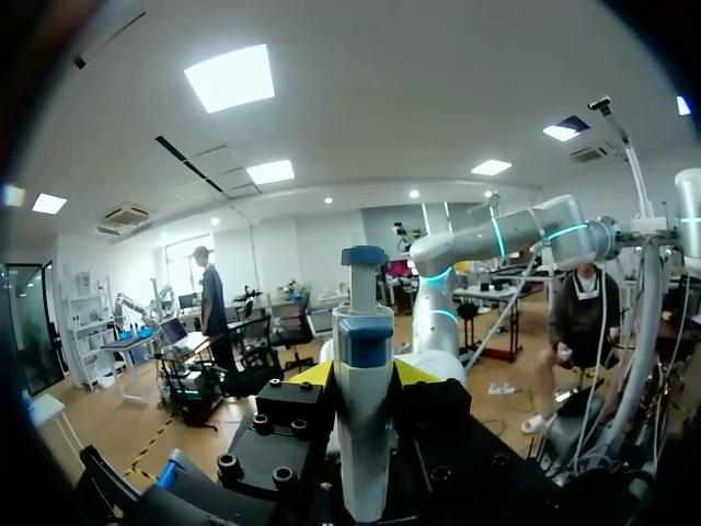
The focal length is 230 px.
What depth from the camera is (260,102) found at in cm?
138.4

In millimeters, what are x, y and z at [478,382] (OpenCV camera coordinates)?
(1069, 998, 1779)

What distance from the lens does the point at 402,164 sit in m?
3.36

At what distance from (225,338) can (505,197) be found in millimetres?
6632

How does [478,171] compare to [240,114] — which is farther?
[478,171]

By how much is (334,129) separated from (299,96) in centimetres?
70.2

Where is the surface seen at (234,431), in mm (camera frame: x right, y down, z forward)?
(-1081, 1339, 1430)

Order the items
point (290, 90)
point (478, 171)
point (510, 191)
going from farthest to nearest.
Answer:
point (510, 191), point (478, 171), point (290, 90)

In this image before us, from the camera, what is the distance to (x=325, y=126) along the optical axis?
6.647 feet

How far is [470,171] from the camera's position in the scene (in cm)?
379.3

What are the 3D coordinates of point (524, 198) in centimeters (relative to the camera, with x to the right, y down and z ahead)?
(451.3, -209.9, 506.9)

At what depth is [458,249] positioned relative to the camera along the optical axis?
1.816ft

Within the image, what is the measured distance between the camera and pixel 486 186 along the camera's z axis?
4522 millimetres

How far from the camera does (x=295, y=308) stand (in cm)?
373.9

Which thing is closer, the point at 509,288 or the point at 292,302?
the point at 509,288

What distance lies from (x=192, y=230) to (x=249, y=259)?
5.018ft

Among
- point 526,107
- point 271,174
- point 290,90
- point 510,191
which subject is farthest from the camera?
point 510,191

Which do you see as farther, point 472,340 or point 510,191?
point 510,191

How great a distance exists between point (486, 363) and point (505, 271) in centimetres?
232.9

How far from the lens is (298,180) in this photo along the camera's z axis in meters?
3.35

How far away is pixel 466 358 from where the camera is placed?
2.15 m

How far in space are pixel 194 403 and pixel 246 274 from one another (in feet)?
11.61

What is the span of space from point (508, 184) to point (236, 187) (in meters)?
5.75
